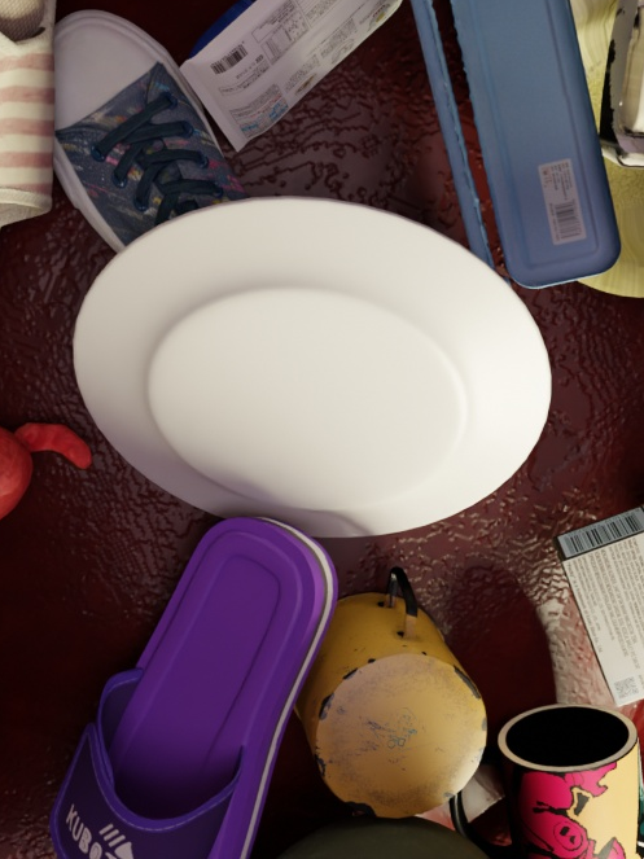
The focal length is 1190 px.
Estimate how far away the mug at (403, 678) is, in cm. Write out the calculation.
Edges: (336, 603), (457, 795)
True span ~ 12.8 cm
Span in pixels = sqrt((457 - 336)**2 + (795 - 603)**2) = 227 px
Depth = focal length * true span / span in pixels = 1190 * 12.8 / 227 = 67.1 cm
